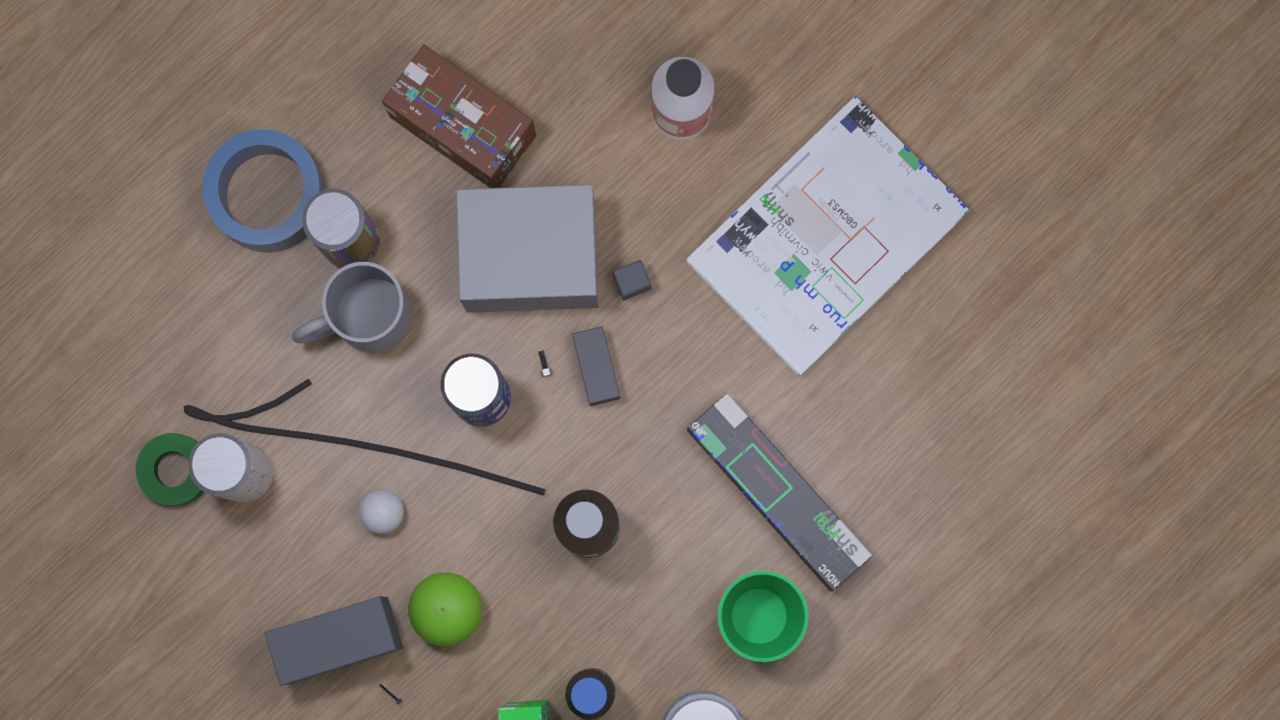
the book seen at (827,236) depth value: 2.27m
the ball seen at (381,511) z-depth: 2.23m
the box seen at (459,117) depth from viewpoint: 2.23m
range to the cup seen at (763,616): 2.25m
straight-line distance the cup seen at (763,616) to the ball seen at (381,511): 0.35m
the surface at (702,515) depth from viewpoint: 2.27m
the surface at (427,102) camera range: 2.23m
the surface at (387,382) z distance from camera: 2.28m
